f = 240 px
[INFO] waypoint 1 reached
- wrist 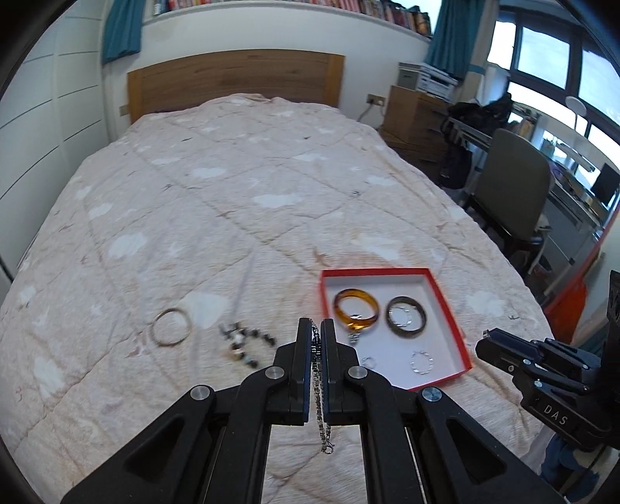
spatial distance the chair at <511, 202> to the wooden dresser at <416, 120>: 0.944 m
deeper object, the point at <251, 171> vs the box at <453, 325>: the point at <251, 171>
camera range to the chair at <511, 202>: 0.804 m
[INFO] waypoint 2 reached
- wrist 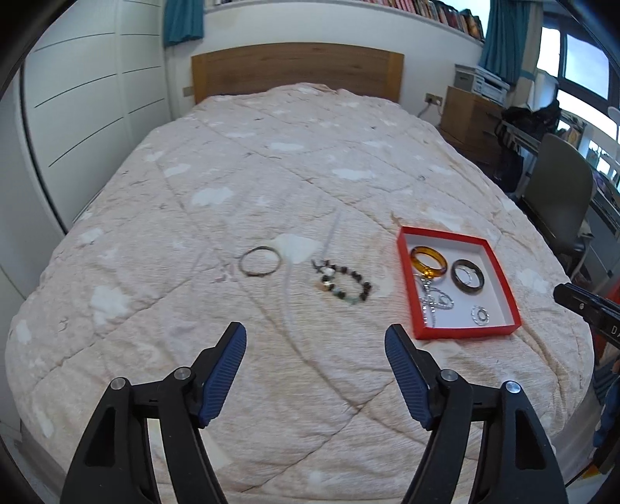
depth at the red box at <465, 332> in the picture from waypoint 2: 0.277 m
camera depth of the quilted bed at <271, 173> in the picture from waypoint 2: 0.578 m
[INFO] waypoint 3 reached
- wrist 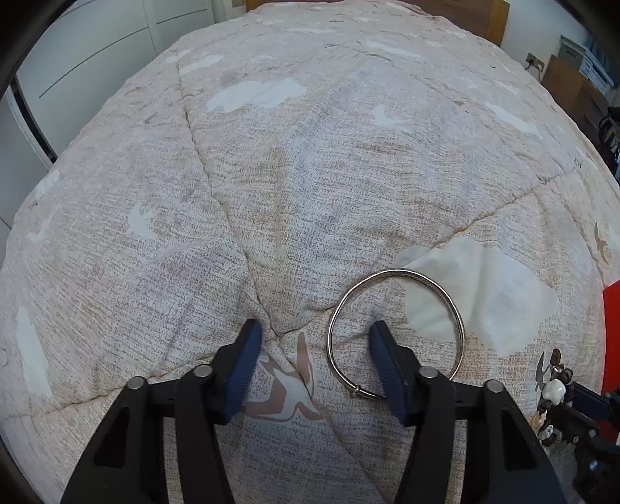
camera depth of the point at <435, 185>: 0.130 m
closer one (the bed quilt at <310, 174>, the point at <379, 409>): the point at <379, 409>
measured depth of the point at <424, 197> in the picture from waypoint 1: 0.645 m
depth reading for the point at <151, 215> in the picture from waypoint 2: 0.449 m
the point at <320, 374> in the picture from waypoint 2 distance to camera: 0.267 m
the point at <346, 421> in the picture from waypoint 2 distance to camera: 0.233 m
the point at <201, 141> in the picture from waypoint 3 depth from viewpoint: 0.155 m
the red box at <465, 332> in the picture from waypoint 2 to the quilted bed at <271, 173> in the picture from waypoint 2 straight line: 0.548 m
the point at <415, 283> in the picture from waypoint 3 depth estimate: 0.106 m
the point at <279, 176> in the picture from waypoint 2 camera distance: 0.568 m
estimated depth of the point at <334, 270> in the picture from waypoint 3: 0.109 m
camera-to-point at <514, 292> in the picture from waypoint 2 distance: 0.347 m
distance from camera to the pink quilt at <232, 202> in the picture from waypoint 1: 0.536 m
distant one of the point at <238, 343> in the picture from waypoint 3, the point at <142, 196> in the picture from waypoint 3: the point at <142, 196> in the picture from waypoint 3
